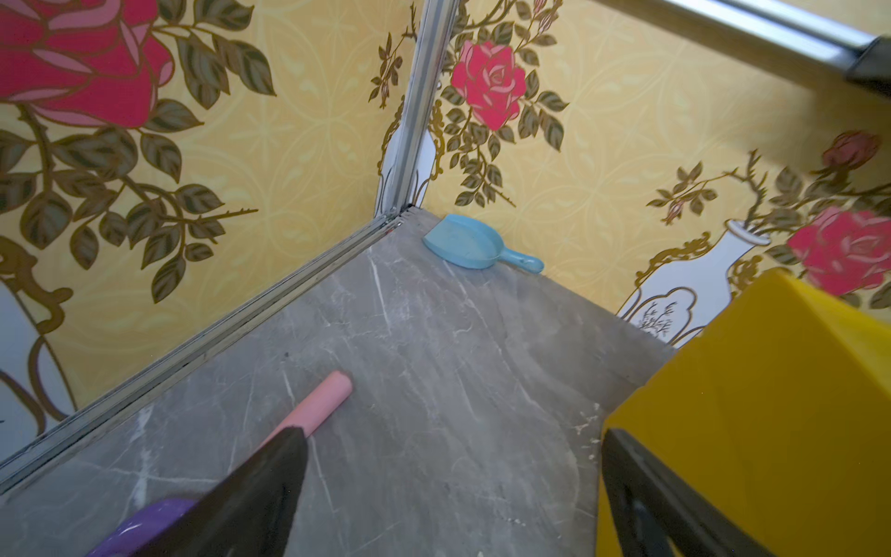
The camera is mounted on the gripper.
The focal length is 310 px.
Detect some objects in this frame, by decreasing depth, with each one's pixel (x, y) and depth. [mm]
- blue dustpan: [461, 241]; 545 mm
- pink cylinder: [326, 398]; 269 mm
- purple plastic object: [143, 527]; 193 mm

